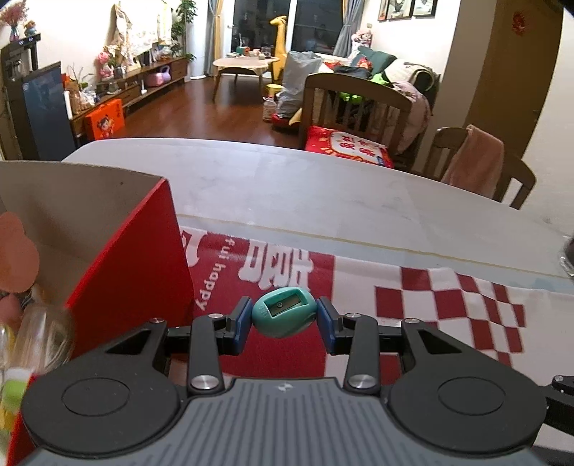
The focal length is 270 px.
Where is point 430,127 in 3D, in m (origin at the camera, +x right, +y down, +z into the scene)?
(1.066, -0.813, 1.620)

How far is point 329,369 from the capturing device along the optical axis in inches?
6.83

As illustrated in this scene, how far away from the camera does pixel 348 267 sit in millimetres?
245

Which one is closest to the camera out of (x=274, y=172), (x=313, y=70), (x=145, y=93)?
(x=274, y=172)

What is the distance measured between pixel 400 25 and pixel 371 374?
10.912 ft

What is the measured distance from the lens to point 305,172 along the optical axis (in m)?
0.359

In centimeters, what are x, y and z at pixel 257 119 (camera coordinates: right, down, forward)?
(-26.0, -118.3, 246.5)

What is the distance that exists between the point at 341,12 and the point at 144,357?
4.884 m

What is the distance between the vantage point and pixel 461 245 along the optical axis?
0.290m

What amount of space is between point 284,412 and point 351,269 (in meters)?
0.203

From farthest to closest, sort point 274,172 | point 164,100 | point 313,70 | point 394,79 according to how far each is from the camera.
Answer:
point 164,100, point 313,70, point 394,79, point 274,172

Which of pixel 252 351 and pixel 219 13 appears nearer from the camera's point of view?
pixel 252 351

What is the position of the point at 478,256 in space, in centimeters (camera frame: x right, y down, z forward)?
(24.8, 2.2, 27.8)

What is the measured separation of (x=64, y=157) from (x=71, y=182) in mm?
2272

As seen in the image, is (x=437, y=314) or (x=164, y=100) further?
(x=164, y=100)

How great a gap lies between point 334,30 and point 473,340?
4.795m

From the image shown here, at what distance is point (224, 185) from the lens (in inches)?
12.60

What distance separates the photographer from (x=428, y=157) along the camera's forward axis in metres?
0.716

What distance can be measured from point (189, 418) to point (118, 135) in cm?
273.2

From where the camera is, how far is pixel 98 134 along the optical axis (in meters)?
1.861

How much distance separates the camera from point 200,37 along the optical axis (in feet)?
10.881

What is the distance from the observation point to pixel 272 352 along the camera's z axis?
18.0cm

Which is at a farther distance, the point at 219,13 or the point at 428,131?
the point at 219,13
